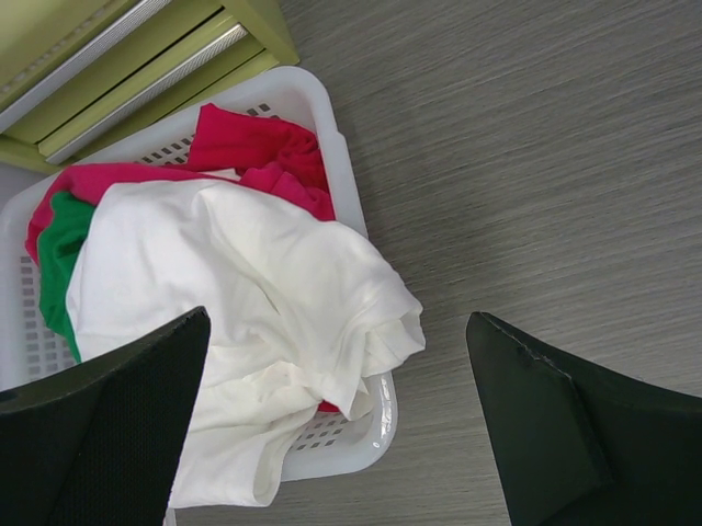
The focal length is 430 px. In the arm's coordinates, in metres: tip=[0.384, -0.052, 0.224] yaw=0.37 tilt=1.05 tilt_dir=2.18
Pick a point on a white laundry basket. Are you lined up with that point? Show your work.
White laundry basket: at (335, 446)
Where the gripper would land if lowered vertically: (411, 318)
Offset right in the image ≈ -0.050 m
Offset up in the image ≈ -0.077 m
Image right, in the arm's axes = (cos(yaw), sin(yaw)) = (cos(0.37), sin(0.37)) = (0.932, 0.362)
Image up, in the arm's axes = (-sin(yaw), cos(yaw)) = (-0.362, 0.932)
Move = offset right * image right + offset up * image up = -0.050 * (0.932, 0.362) + (-0.077) * (-0.362, 0.932) = (-0.019, -0.090) m
Goal = tip + move = (0.384, -0.052) + (-0.019, -0.090) = (0.365, -0.142) m
Length of the move = sqrt((-0.019)^2 + (-0.090)^2) = 0.092 m
Lined up (within 0.02 m)? 0.092 >= 0.02, so no
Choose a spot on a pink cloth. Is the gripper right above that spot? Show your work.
Pink cloth: at (230, 139)
Where the gripper would land if lowered vertically: (411, 318)
Offset right in the image ≈ -0.132 m
Offset up in the image ≈ 0.128 m
Image right, in the arm's axes = (cos(yaw), sin(yaw)) = (cos(0.37), sin(0.37)) = (0.932, 0.362)
Image up, in the arm's axes = (-sin(yaw), cos(yaw)) = (-0.362, 0.932)
Move = offset right * image right + offset up * image up = -0.132 * (0.932, 0.362) + 0.128 * (-0.362, 0.932) = (-0.169, 0.072) m
Goal = tip + move = (0.384, -0.052) + (-0.169, 0.072) = (0.215, 0.020) m
Length of the move = sqrt((-0.169)^2 + 0.072^2) = 0.184 m
Lined up (within 0.02 m)? 0.184 >= 0.02, so no
